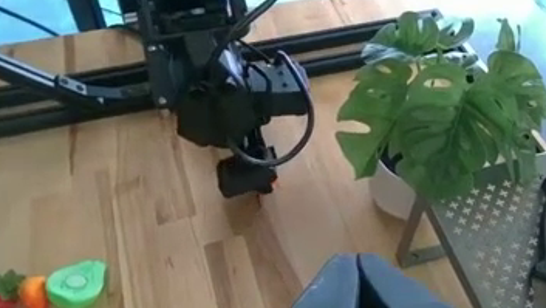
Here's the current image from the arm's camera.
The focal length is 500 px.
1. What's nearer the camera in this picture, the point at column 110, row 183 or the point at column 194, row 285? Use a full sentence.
Looking at the point at column 110, row 183 and the point at column 194, row 285, the camera sits closer to the point at column 194, row 285.
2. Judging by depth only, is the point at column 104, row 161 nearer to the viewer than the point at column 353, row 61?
Yep
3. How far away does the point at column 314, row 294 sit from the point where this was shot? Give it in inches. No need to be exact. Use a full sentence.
The point at column 314, row 294 has a depth from the camera of 3 inches.
